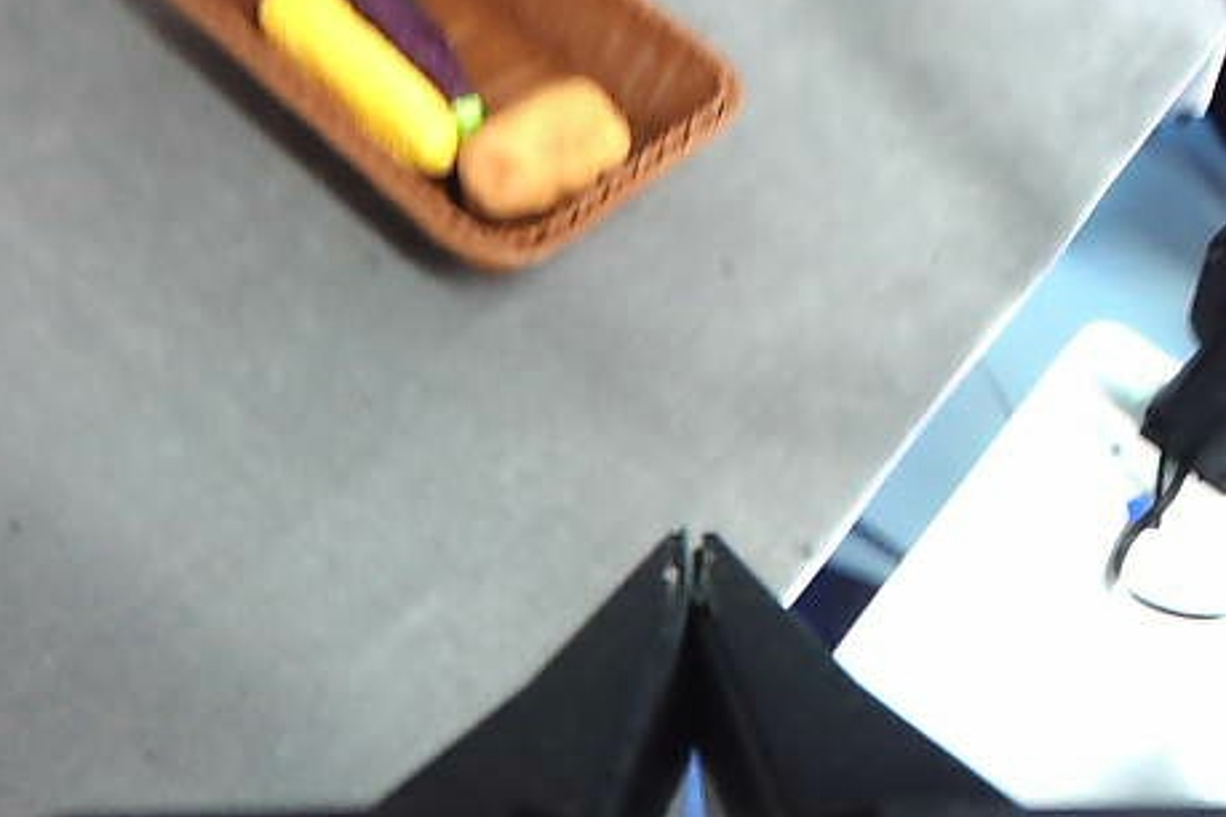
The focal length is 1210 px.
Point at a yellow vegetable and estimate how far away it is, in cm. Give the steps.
Pixel: (305, 14)
Endpoints: (339, 96), (391, 42)
Size in the image = sqrt((391 - 339)^2 + (96 - 42)^2) = 75 px
Physical size: about 3.7 cm
Depth = focal length * physical size / size in the image = 1210 * 3.7 / 75 = 59.7 cm
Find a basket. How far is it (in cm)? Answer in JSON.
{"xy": [524, 1], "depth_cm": 67.7}
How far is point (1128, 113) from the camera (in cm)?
77.9
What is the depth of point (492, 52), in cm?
67.1
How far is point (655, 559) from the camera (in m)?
0.122
